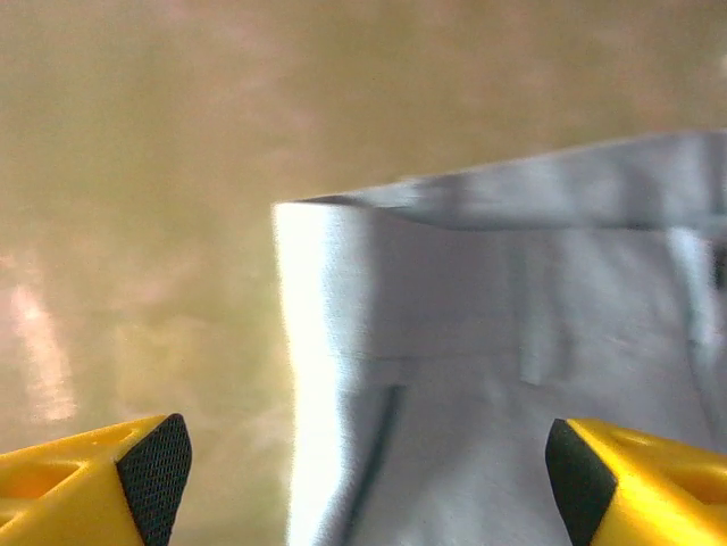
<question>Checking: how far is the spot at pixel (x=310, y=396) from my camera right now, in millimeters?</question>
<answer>145 millimeters.</answer>
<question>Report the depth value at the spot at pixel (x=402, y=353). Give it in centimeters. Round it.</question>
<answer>15 centimeters.</answer>
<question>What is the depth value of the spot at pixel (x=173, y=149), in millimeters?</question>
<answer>129 millimeters.</answer>
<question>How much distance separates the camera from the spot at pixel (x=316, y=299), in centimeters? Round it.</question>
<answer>14 centimeters.</answer>
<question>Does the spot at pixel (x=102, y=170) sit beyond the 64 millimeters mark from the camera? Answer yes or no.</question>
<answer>Yes.</answer>
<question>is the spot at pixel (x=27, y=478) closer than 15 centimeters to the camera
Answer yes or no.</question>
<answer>Yes.</answer>
